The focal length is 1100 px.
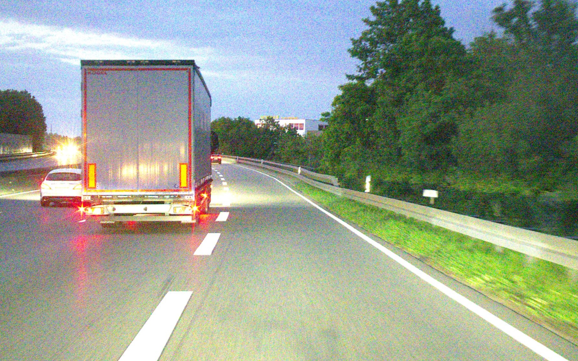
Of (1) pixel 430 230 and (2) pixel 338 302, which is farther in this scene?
(1) pixel 430 230

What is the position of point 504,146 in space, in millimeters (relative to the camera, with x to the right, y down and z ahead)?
(5965, -942, 30567)

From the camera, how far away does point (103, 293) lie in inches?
524

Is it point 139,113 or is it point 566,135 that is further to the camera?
point 566,135

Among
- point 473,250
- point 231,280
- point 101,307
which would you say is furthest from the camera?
point 473,250

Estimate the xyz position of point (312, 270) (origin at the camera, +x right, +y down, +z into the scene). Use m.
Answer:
(0.35, 1.32, 16.40)

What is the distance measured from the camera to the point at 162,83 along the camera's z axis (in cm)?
2367

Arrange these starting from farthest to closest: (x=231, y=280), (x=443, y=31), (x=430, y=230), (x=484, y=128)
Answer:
1. (x=443, y=31)
2. (x=484, y=128)
3. (x=430, y=230)
4. (x=231, y=280)

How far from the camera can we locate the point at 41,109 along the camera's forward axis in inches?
921

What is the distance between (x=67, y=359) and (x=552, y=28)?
869 inches

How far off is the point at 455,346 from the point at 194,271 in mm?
7369

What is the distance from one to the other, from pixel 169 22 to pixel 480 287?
11772mm

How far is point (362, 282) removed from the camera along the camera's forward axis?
48.2 ft

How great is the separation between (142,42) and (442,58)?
26.5m

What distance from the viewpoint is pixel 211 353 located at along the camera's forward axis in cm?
903

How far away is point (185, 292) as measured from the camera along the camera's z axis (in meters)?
13.4

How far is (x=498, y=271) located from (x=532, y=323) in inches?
155

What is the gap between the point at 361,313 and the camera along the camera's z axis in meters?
11.6

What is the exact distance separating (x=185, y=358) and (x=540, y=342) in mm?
3148

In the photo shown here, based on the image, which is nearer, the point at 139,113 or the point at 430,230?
the point at 430,230

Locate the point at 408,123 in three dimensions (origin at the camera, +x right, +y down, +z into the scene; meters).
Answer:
(5.40, -2.55, 49.91)

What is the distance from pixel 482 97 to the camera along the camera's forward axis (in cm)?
4471

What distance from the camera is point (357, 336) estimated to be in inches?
392
